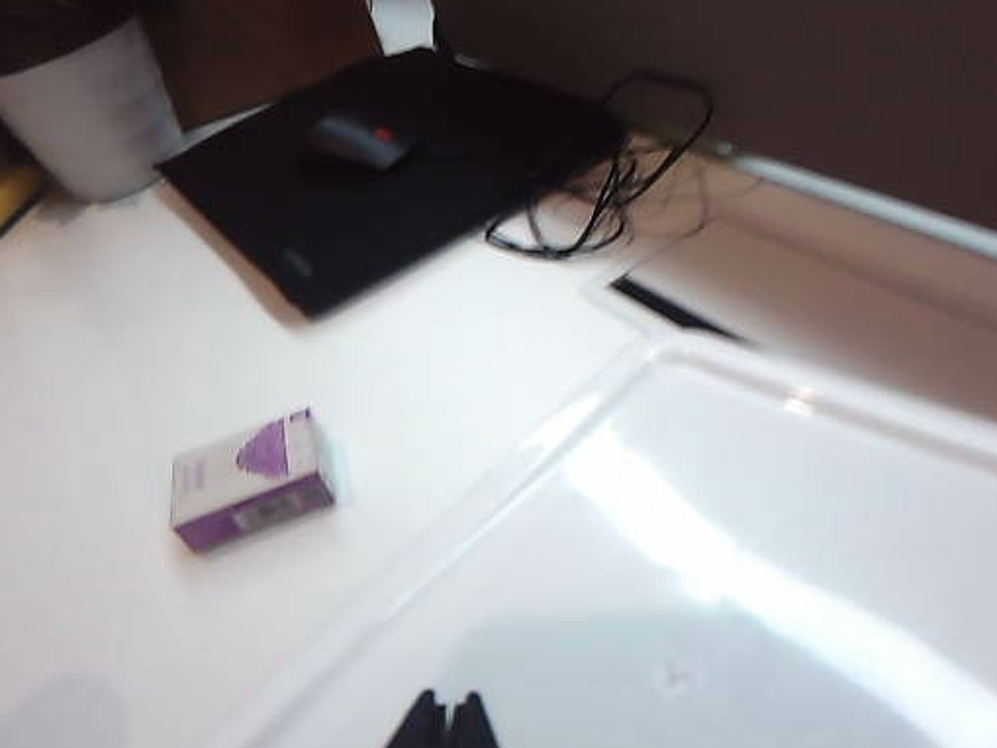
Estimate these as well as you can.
> sideways offset the purple box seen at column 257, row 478 vs gripper
(Unit: inches)
Left: 5.3 inches.
> If the hand keeps moving straight where it points, how far until the fingertips are level with the purple box in inches?
11.2 inches.
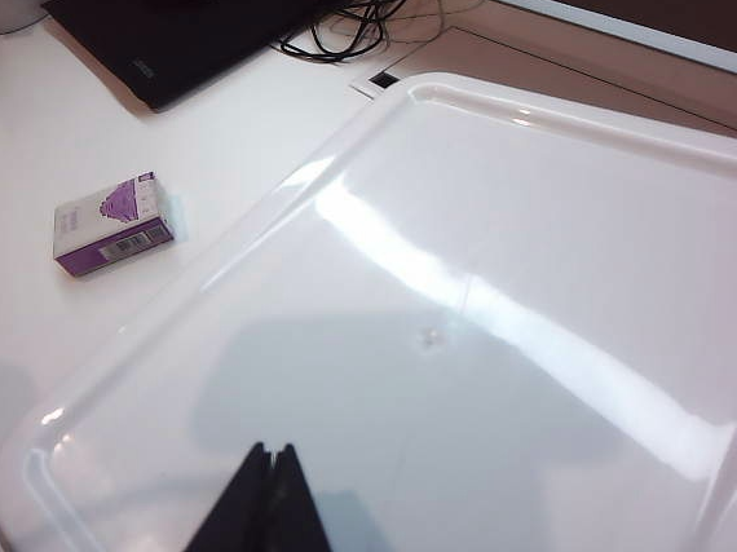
> sideways offset the purple box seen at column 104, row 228 vs gripper
(Unit: inches)
Left: 5.9 inches.
> If the hand keeps moving straight where it points, how far until the fingertips are level with the purple box in inches?
10.9 inches.
